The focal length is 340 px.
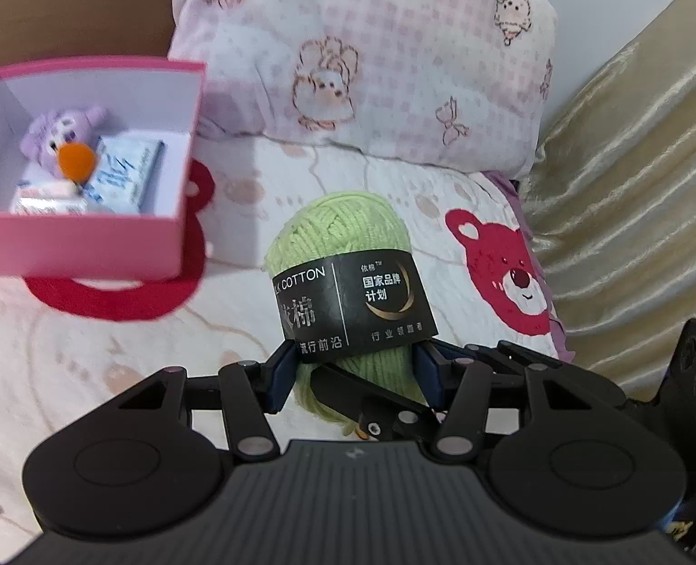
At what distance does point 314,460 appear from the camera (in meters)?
0.06

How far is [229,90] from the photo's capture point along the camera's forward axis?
0.33 metres

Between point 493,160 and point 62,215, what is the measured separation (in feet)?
2.00

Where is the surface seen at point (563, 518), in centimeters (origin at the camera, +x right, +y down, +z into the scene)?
(3.5, 4.0, 3.7)

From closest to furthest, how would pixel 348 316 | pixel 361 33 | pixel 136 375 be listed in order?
pixel 348 316 < pixel 136 375 < pixel 361 33

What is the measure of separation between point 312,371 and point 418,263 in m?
0.31

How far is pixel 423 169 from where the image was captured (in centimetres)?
51.5

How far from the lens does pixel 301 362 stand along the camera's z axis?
14.4 cm

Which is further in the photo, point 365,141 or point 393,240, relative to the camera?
point 365,141

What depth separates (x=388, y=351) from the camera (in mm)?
140

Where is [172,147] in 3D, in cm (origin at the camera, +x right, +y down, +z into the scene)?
(-20.9, -15.8, 34.1)

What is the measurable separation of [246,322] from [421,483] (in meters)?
0.27

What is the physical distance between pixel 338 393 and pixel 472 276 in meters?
0.38

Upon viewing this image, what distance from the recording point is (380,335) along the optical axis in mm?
134

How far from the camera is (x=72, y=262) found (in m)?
0.22

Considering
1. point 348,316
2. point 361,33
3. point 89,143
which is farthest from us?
point 361,33

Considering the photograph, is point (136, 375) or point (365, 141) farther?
point (365, 141)

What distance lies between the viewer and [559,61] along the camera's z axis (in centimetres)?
58.5

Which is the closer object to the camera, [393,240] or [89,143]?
[393,240]

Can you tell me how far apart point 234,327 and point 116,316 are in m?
0.11

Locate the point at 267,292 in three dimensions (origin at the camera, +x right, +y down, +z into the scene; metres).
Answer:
(-0.079, 0.011, 0.329)

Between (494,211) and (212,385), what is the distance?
57.0cm

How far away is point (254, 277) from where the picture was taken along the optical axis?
33.0 cm
